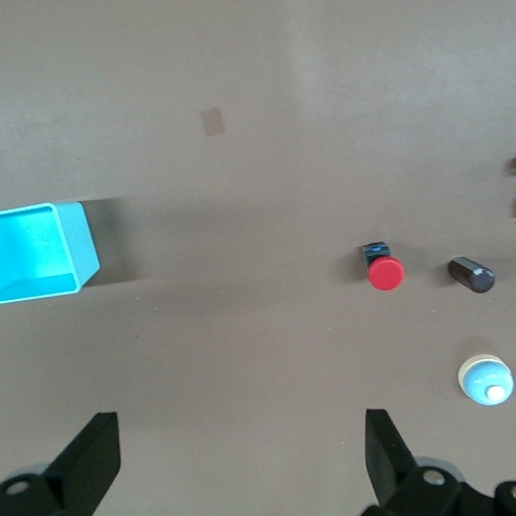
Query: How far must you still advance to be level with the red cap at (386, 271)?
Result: 29.1 cm
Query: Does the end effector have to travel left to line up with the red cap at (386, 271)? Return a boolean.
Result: false
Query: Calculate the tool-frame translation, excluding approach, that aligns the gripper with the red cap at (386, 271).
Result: right 13.5 cm, then up 2.7 cm
